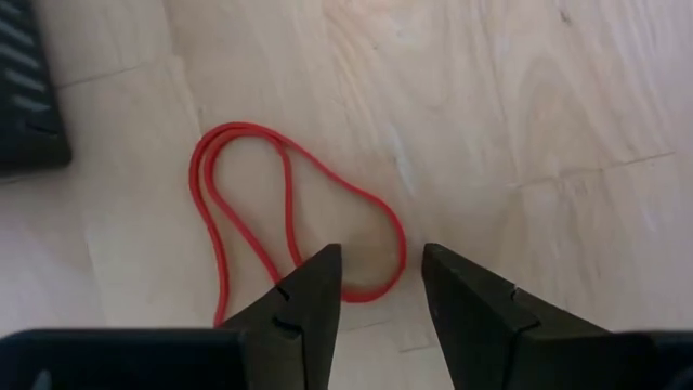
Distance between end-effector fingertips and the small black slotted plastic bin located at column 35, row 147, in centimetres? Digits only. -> 10.4
